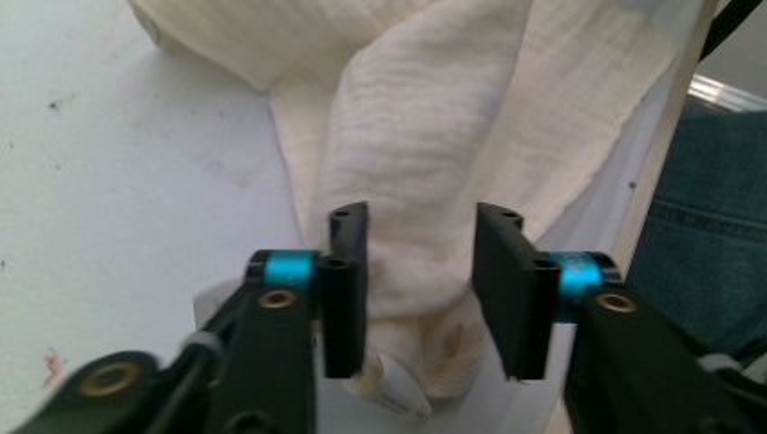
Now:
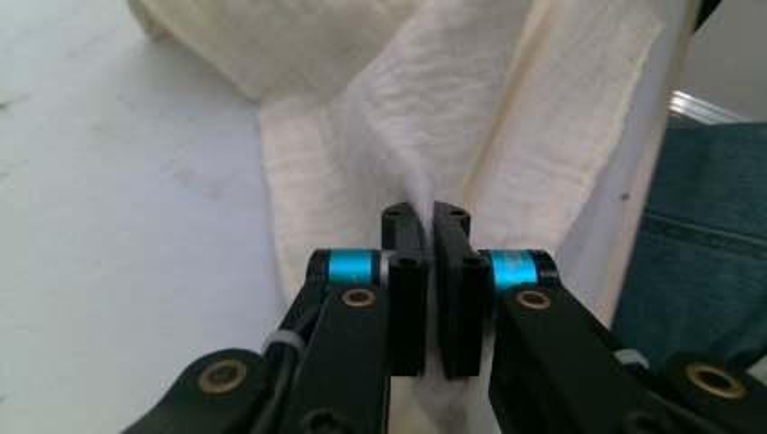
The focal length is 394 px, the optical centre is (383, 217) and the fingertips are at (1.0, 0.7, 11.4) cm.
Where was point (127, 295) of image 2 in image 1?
[166, 274]
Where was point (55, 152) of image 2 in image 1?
[100, 146]
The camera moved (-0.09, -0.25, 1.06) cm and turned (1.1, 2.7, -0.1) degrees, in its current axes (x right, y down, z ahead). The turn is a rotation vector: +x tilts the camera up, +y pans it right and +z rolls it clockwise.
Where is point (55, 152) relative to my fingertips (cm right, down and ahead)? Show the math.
Match in image 1: (100, 146)
Lens distortion: small
Without the rotation = (100, 146) rotated by (-1.1, -2.7, 0.1) degrees = (72, 151)
Shift in x = 72 - 55 = 17 px
Pixels from centre = 72 - 383 = -311 px
Depth = (focal length * move right - pixels from centre * move ahead) / shift = (394 * (-0.09) - (-311) * 1.06) / 17 = (-35.46 - (-329.66)) / 17 = 294.2 / 17 = 17.3 cm
Right of the camera: about -14.6 cm
Down from the camera: about -2.9 cm
From the fingertips = (right, down, depth) - fingertips = (-14.6, -2.9, 17.3) - (1.0, 0.7, 11.4) = (-15.6, -3.6, 5.9) cm
Between the fingers? no
